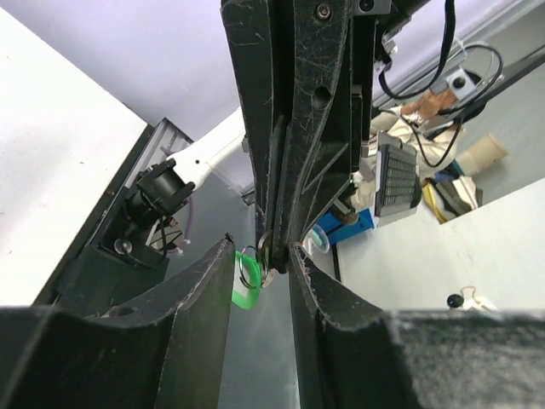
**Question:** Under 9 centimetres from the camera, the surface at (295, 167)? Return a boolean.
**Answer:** False

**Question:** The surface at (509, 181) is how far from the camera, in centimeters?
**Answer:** 244.7 centimetres.

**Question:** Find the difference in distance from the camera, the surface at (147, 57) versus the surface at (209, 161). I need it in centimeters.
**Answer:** 18.6 centimetres.

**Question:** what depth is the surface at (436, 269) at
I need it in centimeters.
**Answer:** 221.9 centimetres.

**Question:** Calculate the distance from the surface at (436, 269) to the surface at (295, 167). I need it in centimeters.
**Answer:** 237.9 centimetres.

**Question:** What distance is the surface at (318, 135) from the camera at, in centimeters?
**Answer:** 14.9 centimetres.

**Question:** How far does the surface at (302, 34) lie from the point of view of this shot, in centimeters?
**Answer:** 14.0 centimetres.

